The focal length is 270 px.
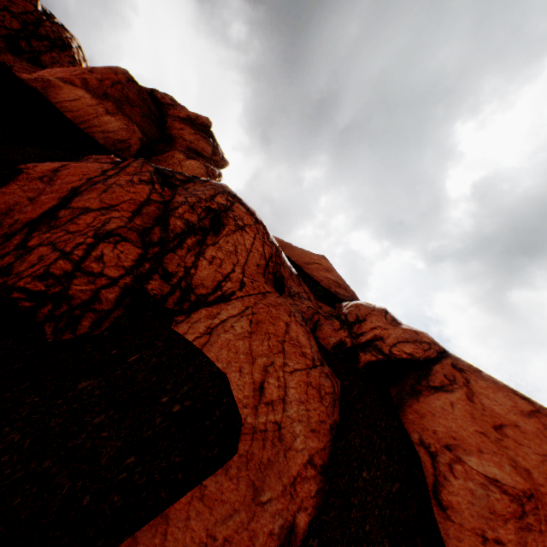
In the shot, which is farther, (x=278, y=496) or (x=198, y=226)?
(x=198, y=226)

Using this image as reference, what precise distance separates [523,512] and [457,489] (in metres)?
0.82

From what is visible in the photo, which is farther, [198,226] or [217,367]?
[198,226]

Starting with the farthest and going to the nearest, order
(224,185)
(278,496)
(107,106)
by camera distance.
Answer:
(107,106)
(224,185)
(278,496)

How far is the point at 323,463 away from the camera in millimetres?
3623

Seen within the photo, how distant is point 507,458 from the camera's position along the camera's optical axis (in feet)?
14.5

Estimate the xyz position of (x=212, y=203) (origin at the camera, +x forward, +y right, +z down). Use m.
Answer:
(5.84, -1.30, -1.49)

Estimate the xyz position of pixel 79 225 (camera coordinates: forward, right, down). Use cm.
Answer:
(442, -313, -78)

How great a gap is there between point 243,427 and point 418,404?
3.68 meters

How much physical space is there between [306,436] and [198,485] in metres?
1.47

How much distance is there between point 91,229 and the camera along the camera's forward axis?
4297mm

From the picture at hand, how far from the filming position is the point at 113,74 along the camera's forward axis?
1727 centimetres

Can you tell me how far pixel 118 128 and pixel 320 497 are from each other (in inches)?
782

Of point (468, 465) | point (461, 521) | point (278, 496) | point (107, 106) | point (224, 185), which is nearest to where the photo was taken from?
point (278, 496)

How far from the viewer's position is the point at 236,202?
6414mm

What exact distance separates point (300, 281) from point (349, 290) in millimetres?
4255

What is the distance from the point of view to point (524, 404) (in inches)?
211

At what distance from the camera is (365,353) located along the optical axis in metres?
5.78

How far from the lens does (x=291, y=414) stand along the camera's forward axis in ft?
12.6

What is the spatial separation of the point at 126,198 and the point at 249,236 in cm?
244

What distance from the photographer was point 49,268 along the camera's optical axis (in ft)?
11.8

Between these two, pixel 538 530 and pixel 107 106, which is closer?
pixel 538 530

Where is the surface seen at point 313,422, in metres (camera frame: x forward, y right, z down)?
(3.87, 0.56, 2.11)
